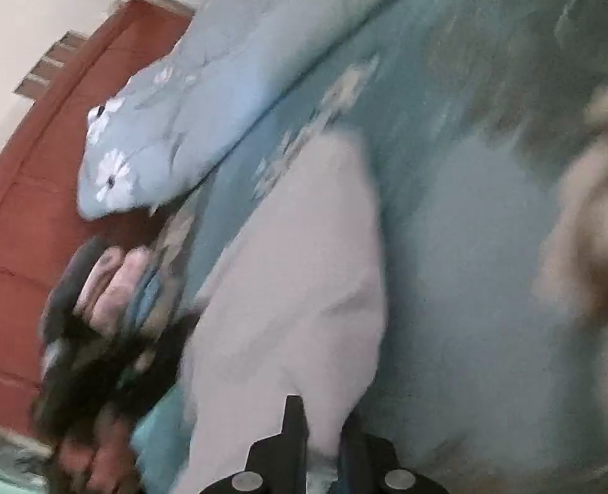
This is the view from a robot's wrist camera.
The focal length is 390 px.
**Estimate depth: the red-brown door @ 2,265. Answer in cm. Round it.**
About 87 cm from the camera.

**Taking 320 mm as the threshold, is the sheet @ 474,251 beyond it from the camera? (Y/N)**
N

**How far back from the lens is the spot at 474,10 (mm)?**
Approximately 258 mm.

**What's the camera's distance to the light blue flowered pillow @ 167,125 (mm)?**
Looks like 871 mm.

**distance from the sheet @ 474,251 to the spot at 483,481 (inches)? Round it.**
About 4 in.

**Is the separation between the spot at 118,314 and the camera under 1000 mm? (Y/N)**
Y

